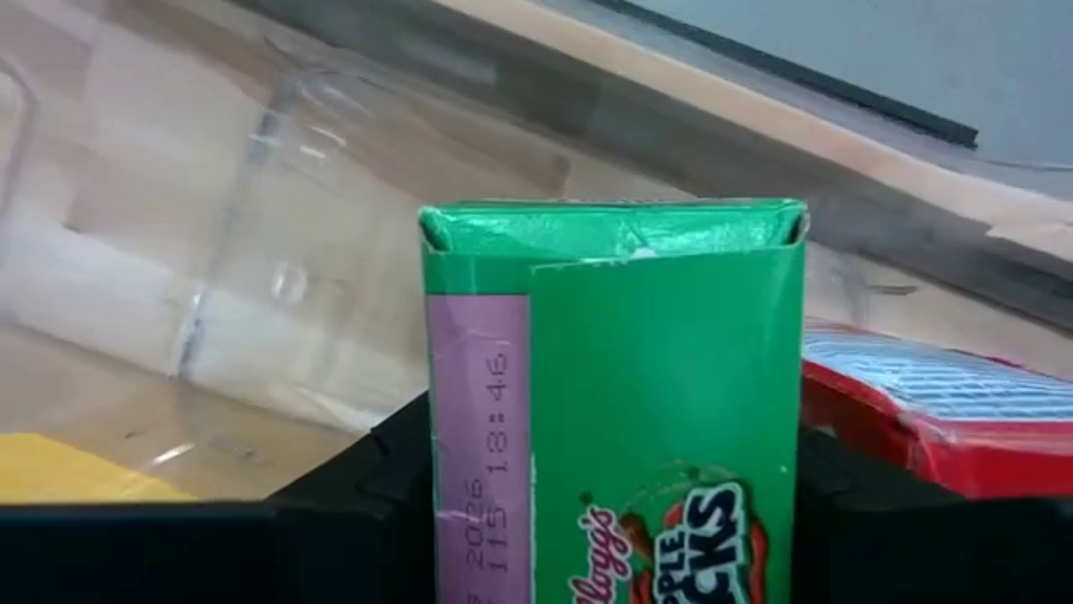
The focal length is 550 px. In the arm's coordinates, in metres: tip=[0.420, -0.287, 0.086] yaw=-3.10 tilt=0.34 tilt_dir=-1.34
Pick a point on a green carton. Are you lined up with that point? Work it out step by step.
Green carton: pixel (612, 403)
Going straight down, the gripper lands at: (584, 395)
Offset right in the picture ≈ 0.001 m
Offset up in the picture ≈ 0.009 m
Picture right, in the arm's axes = (cos(yaw), sin(yaw)) = (cos(-3.10), sin(-3.10)) = (-0.999, -0.042)
Picture up, in the arm's axes = (-sin(yaw), cos(yaw)) = (0.042, -0.999)
Move = offset right × picture right + offset up × picture up = 0.001 × (-0.999, -0.042) + 0.009 × (0.042, -0.999) = (-0.001, -0.009) m
New position = tip + move = (0.420, -0.287) + (-0.001, -0.009) = (0.419, -0.296) m
Distance to move = √((-0.001)² + (-0.009)²) = 0.009 m
Lined up (within 0.02 m)? 0.009 < 0.02, so yes
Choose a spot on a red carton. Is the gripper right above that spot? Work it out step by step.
Red carton: pixel (939, 411)
Going straight down, the gripper lands at: (584, 395)
Offset right in the picture ≈ 0.051 m
Offset up in the picture ≈ 0.004 m
Picture right, in the arm's axes = (cos(yaw), sin(yaw)) = (cos(-3.10), sin(-3.10)) = (-0.999, -0.042)
Picture up, in the arm's axes = (-sin(yaw), cos(yaw)) = (0.042, -0.999)
Move = offset right × picture right + offset up × picture up = 0.051 × (-0.999, -0.042) + 0.004 × (0.042, -0.999) = (-0.051, -0.006) m
New position = tip + move = (0.420, -0.287) + (-0.051, -0.006) = (0.369, -0.293) m
Distance to move = √((-0.051)² + (-0.006)²) = 0.051 m
Lined up (within 0.02 m)? 0.051 ≥ 0.02, so no
